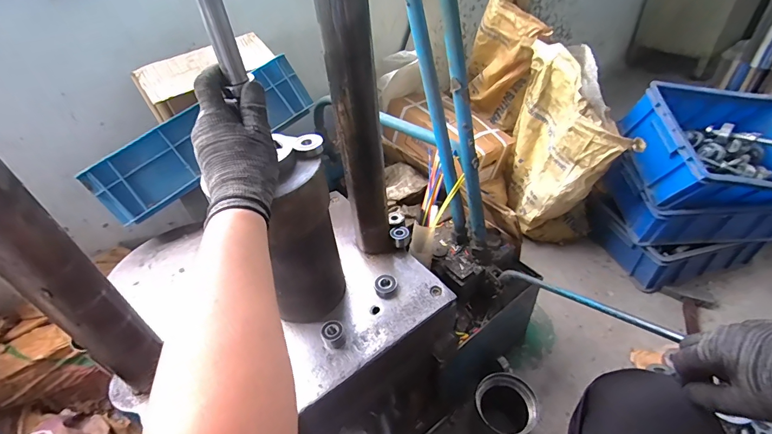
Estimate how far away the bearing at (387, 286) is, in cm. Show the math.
Endpoints: (386, 274), (386, 299)
True size ≈ 4.2 cm
Apparent size = 299 − 274 = 25 px
Focal length ≈ 380 px
Depth = focal length × true size ÷ apparent size = 380 × 4.2 ÷ 25 = 63.8 cm
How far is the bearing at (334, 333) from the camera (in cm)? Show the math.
Endpoints: (333, 320), (333, 349)
True size ≈ 4.3 cm
Apparent size = 349 − 320 = 29 px
Depth = focal length × true size ÷ apparent size = 380 × 4.3 ÷ 29 = 56.3 cm
